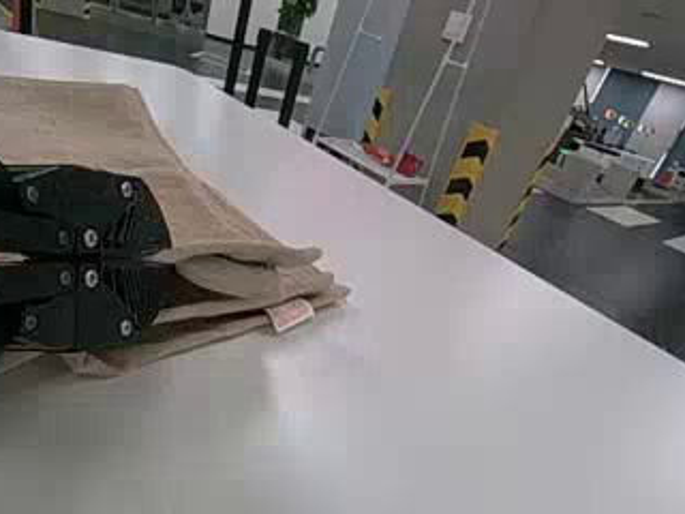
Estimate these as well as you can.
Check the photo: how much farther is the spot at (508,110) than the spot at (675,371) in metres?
1.78

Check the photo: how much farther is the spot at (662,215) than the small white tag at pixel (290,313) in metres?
7.40

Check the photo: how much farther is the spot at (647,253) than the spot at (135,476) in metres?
4.63

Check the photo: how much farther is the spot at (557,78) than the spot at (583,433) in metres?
2.04

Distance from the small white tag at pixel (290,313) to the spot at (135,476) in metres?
0.12

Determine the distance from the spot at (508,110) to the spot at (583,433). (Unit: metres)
2.13

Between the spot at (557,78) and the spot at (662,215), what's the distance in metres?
6.79

